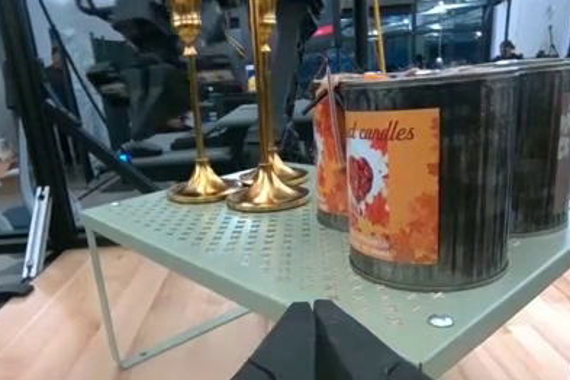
Moving the gold candle stick holder @ x=205, y=189 over to the orange label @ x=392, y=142 requires a horizontal shift in the frame to the right.
the depth move for the gold candle stick holder @ x=205, y=189 to reach the orange label, relative to the camera, is closer
